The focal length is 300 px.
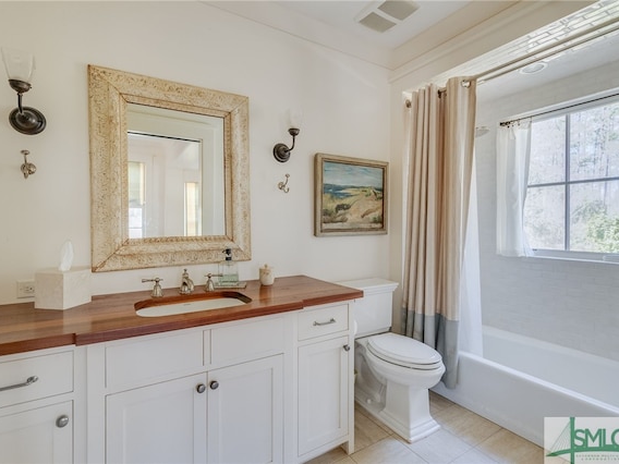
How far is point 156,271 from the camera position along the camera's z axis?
1680 millimetres

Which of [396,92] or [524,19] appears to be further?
[396,92]

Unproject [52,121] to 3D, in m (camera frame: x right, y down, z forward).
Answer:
(-1.25, -0.54, 1.45)

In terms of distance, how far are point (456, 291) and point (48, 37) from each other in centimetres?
276

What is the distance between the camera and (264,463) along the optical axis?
4.61 feet

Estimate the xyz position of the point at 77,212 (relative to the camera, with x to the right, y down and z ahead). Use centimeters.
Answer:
(-117, -10, 150)

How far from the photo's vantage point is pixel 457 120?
83.6 inches

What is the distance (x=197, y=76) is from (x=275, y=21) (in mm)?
705

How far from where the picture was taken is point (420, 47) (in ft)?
7.78

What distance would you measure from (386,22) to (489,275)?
2.56 m

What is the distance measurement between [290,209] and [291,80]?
3.00 ft

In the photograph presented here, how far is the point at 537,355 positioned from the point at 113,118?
3591mm

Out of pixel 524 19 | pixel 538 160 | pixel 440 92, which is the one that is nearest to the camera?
pixel 524 19

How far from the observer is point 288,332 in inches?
57.6

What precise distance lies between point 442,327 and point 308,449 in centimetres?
126

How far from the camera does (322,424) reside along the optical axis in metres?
1.59

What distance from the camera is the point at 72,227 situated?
4.91ft

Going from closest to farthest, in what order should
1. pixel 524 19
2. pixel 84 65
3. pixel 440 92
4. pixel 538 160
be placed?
pixel 84 65 → pixel 524 19 → pixel 440 92 → pixel 538 160

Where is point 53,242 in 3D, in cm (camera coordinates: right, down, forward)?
(-125, 5, 146)

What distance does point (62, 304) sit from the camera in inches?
50.1

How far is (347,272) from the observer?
243 cm

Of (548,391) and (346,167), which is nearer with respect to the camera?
(548,391)

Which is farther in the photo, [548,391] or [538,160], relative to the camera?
[538,160]
